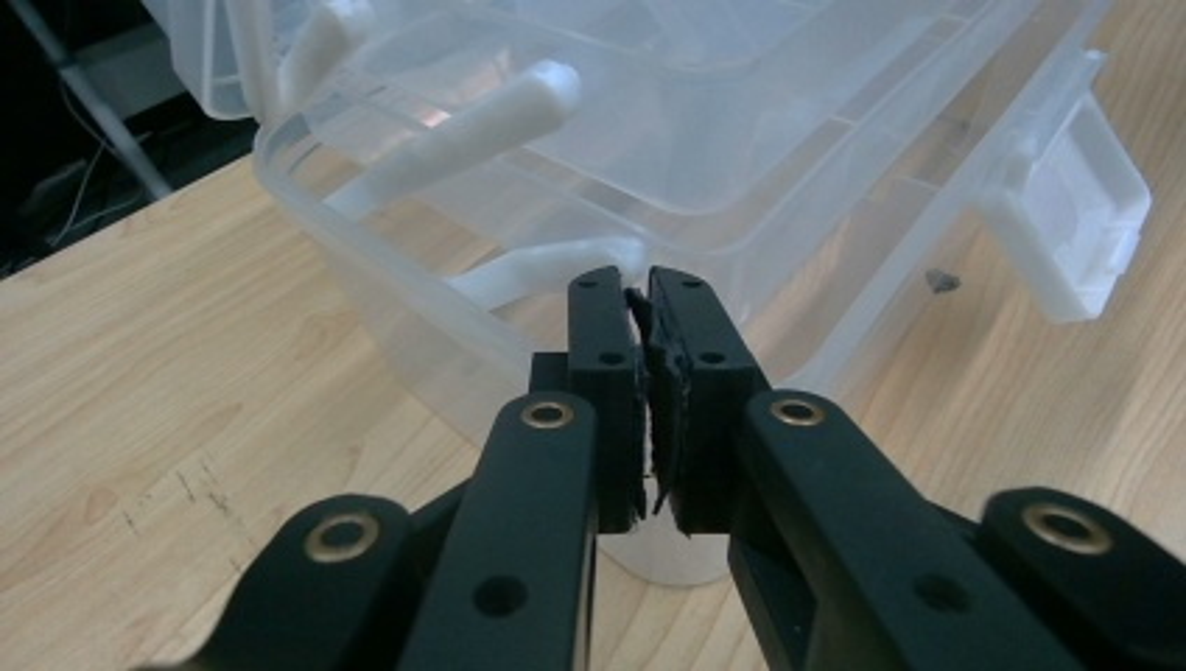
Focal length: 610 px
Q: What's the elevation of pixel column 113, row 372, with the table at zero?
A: around 0.0 cm
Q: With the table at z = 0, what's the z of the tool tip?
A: around 11.1 cm
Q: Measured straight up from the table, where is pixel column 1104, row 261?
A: around 5.8 cm
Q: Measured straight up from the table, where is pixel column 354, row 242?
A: around 9.6 cm
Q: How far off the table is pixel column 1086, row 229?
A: around 6.4 cm
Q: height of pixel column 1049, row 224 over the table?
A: around 7.4 cm
